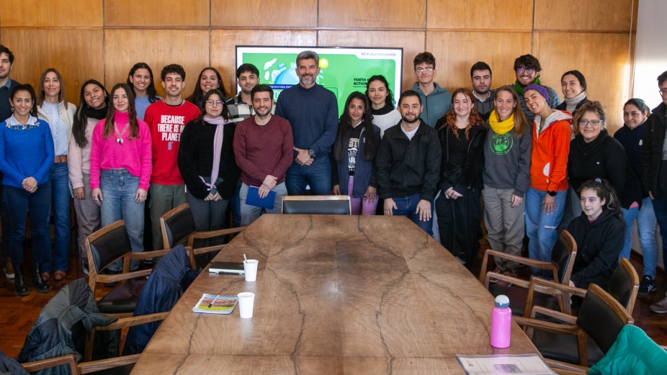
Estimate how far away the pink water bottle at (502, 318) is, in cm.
199.6
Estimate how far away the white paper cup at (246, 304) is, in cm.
219.7
